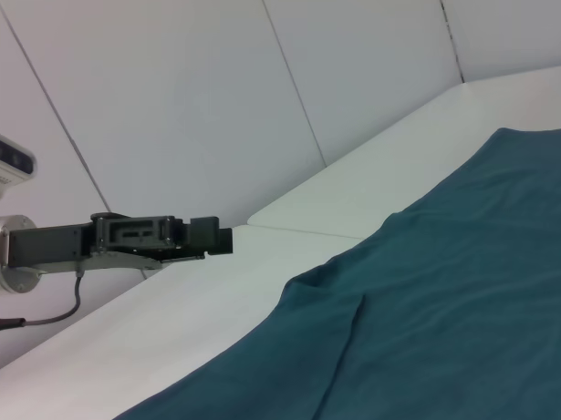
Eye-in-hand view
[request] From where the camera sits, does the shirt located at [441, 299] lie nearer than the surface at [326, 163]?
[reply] Yes
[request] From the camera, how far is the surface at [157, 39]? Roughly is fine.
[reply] 33 inches
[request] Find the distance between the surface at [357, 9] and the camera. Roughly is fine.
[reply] 41 inches
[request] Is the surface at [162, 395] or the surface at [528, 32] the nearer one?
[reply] The surface at [162, 395]
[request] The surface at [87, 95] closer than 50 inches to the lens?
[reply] Yes
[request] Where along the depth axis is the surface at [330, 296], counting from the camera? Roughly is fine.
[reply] 21 inches
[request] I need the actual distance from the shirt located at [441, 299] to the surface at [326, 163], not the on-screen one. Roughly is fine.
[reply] 24 inches
